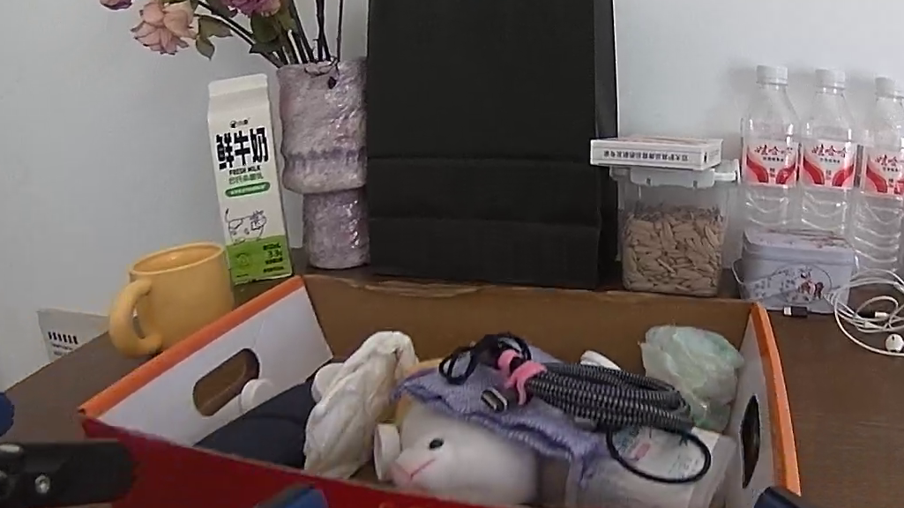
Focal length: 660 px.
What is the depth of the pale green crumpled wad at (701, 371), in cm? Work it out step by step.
True size ≈ 6.2 cm
Edge pixels: (655, 325), (732, 402)
Apparent size = sqrt((732 - 655)^2 + (402 - 325)^2) = 109 px
Distance = focal length * true size / apparent size = 660 * 6.2 / 109 = 37.5 cm
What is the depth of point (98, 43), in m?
0.832
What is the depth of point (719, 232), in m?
0.586
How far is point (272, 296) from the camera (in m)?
0.423
